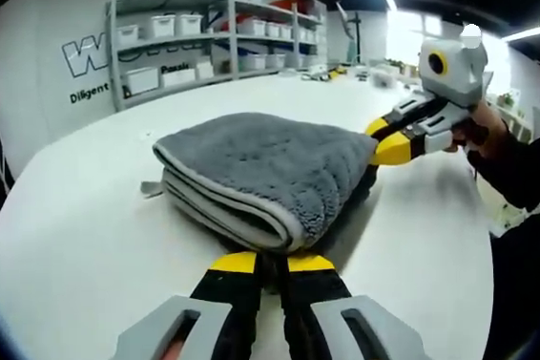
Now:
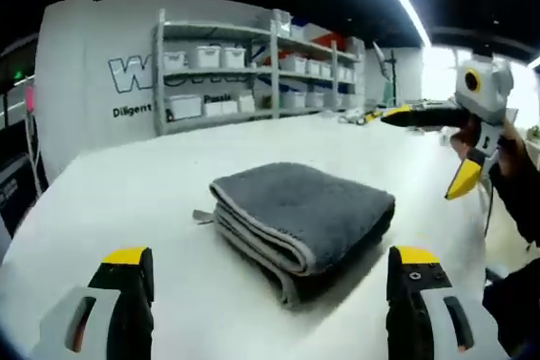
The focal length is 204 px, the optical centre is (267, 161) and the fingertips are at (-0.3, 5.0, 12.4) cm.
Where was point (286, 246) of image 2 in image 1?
[254, 212]
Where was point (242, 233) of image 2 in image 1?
[194, 200]
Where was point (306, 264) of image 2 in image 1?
[290, 235]
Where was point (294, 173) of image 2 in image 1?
[251, 122]
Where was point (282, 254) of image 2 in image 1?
[250, 223]
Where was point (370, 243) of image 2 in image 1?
[358, 198]
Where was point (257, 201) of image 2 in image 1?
[208, 157]
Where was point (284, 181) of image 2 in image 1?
[241, 132]
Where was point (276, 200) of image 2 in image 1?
[232, 154]
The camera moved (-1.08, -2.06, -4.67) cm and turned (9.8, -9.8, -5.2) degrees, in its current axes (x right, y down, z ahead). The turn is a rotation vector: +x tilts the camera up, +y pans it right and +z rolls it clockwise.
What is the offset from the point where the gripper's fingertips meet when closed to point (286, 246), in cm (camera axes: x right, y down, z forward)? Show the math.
In image 1: (254, 212)
Lens distortion: too large to triangulate
Depth ≈ 15.1 cm
Right of the camera ≈ 1.5 cm
Down from the camera ≈ 6.8 cm
Offset = (right, down, depth) − fingertips = (1.5, 6.8, 15.1) − (-0.3, 5.0, 12.4) = (1.8, 1.8, 2.7) cm
Between the fingers? no
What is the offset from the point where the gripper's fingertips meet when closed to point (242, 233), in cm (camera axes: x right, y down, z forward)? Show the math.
In image 1: (194, 200)
Lens distortion: too large to triangulate
Depth ≈ 19.6 cm
Right of the camera ≈ -2.5 cm
Down from the camera ≈ 7.3 cm
Offset = (right, down, depth) − fingertips = (-2.5, 7.3, 19.6) − (-0.3, 5.0, 12.4) = (-2.2, 2.3, 7.2) cm
Between the fingers? no
